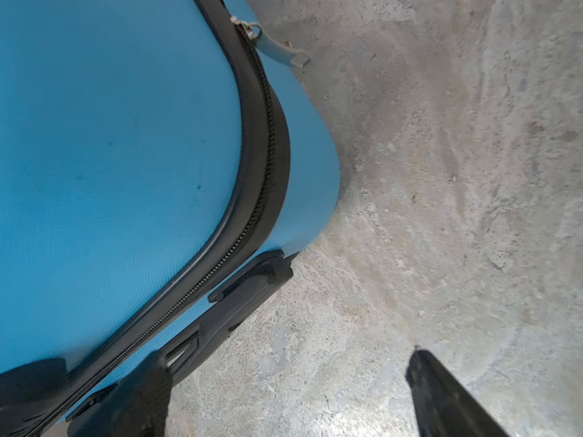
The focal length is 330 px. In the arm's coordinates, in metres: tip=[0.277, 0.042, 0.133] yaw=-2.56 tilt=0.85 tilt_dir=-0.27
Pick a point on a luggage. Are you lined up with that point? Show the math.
Luggage: at (82, 167)
Where the gripper would land if lowered vertically: (407, 296)
Error right in the image ≈ -0.022 m
Error up in the image ≈ 0.050 m
Image right, in the arm's axes = (cos(yaw), sin(yaw)) = (cos(-2.56), sin(-2.56)) = (-0.836, -0.549)
Image up, in the arm's axes = (-sin(yaw), cos(yaw)) = (0.549, -0.836)
Move = error right · image right + error up · image up = -0.022 · (-0.836, -0.549) + 0.050 · (0.549, -0.836) = (0.046, -0.030) m
Goal = tip + move = (0.277, 0.042) + (0.046, -0.030) = (0.323, 0.012) m
Distance to move = √(0.046² + (-0.030)²) = 0.055 m
Lined up (within 0.02 m)? 0.055 ≥ 0.02, so no
